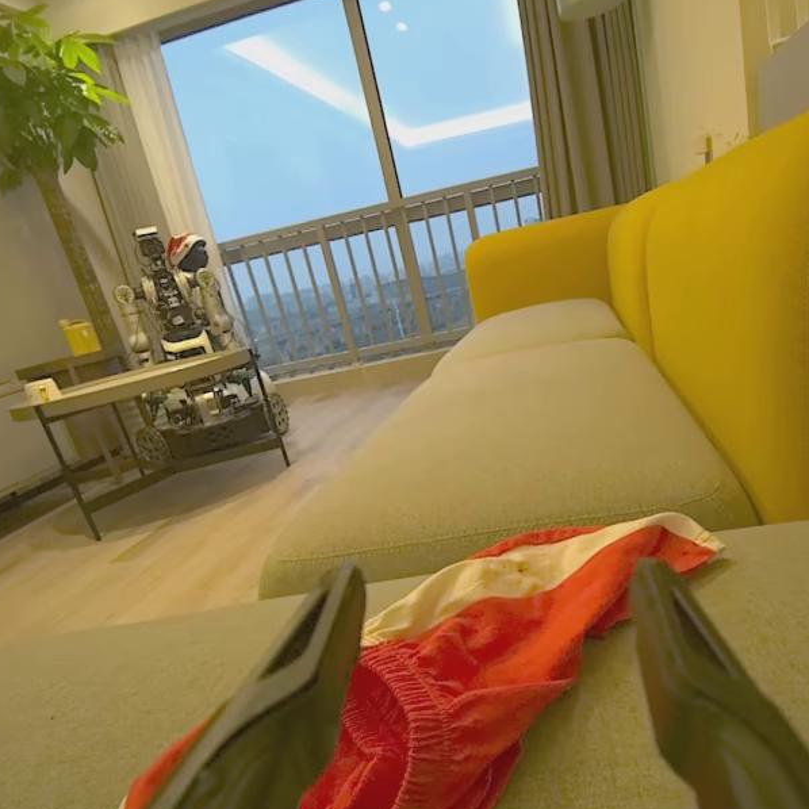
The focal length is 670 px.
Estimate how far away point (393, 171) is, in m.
3.158
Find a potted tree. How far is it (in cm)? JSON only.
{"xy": [25, 91], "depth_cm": 223.2}
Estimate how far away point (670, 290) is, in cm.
108.5
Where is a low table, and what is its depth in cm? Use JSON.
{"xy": [148, 383], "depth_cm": 191.4}
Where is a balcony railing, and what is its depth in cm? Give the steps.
Location: (379, 253)
Endpoints: (377, 205), (409, 347)
Span in pixels = sqrt((409 - 377)**2 + (347 - 205)**2) = 146 px
True span ~ 70.0 cm
Depth = focal length * true span / span in pixels = 670 * 70.0 / 146 = 321.2 cm
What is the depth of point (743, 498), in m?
0.666
